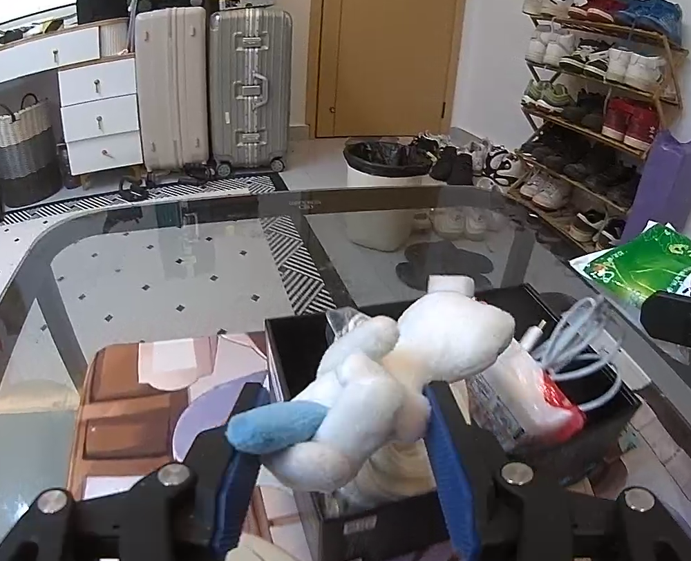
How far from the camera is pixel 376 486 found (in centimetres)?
14.6

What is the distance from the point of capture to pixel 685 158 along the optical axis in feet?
3.31

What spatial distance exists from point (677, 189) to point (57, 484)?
5.275 ft

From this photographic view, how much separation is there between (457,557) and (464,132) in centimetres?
259.5

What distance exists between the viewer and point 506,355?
7.34 inches

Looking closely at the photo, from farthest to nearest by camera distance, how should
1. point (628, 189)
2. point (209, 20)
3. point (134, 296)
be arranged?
point (209, 20) → point (628, 189) → point (134, 296)

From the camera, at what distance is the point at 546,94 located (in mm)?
1501

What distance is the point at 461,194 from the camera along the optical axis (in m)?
0.64

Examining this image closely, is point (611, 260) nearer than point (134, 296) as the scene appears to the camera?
Yes

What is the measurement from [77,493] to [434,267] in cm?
39.0

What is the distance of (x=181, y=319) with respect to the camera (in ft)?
1.14

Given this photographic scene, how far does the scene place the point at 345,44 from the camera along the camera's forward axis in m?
2.09

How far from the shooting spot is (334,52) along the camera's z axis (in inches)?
82.80

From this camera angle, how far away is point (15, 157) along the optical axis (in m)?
1.39

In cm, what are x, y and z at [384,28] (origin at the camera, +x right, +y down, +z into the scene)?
(22.0, -142.9, 210.3)

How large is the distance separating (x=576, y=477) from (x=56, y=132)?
218.0 cm

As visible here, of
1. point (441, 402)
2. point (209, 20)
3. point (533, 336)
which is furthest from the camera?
point (209, 20)

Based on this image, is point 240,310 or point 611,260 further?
point 240,310

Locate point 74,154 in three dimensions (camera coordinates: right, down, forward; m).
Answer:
(-1.178, -0.549, 1.515)

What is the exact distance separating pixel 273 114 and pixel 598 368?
69.51 inches

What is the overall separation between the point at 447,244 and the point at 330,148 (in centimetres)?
187.4

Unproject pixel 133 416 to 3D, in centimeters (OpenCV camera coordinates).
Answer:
(-13.7, 8.8, 24.0)

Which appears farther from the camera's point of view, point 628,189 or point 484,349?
point 628,189
